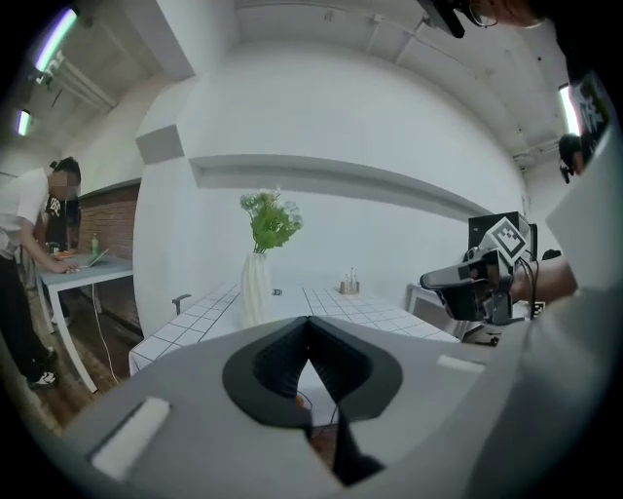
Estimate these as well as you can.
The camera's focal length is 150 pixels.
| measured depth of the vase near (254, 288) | 30 cm |
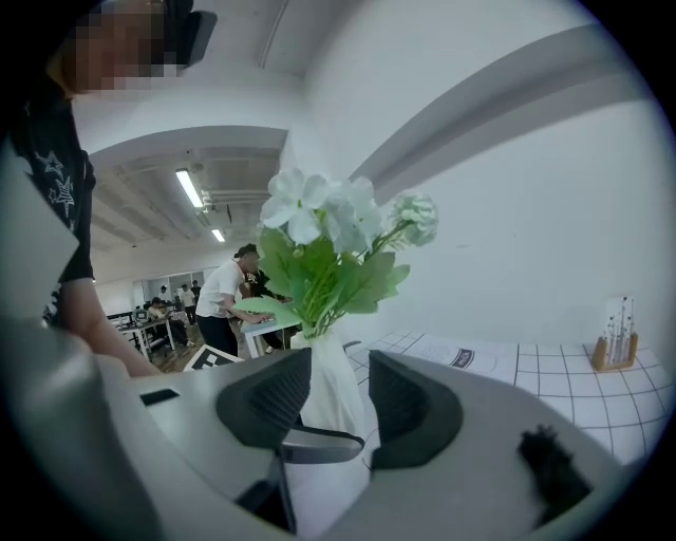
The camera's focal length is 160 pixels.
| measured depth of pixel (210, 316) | 119 cm |
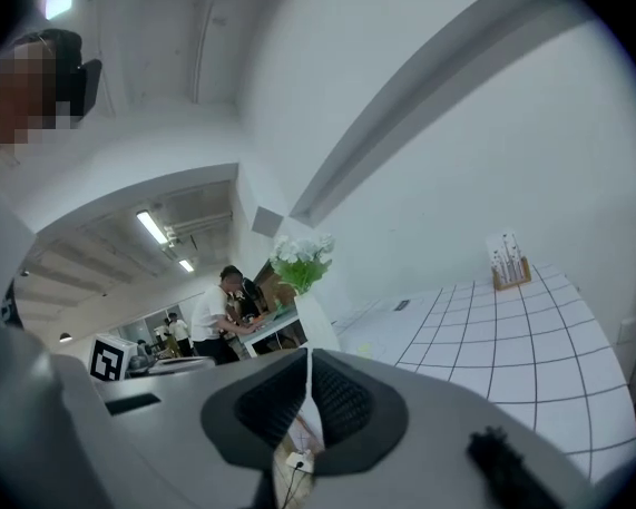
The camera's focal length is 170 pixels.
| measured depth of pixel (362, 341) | 46 cm |
